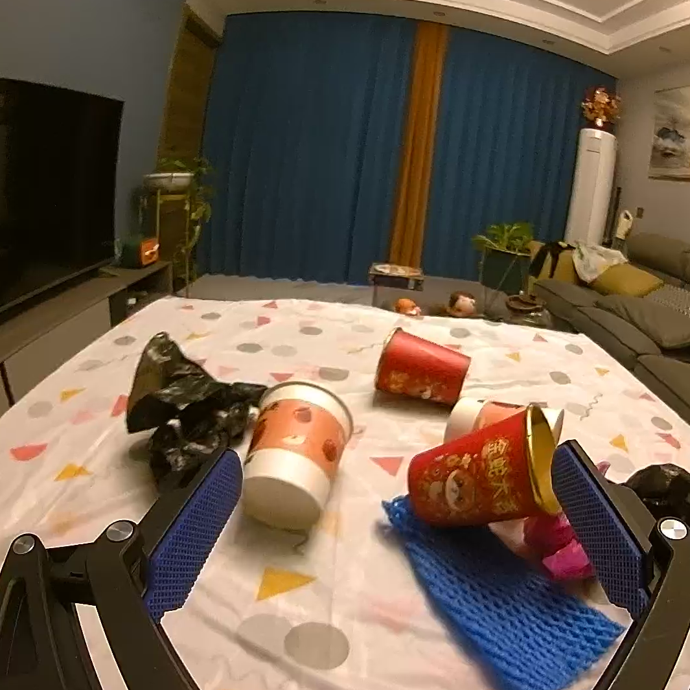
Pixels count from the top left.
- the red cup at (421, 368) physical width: 5.6 centimeters
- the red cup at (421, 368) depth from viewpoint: 36.9 centimeters
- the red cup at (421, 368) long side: 8.1 centimeters
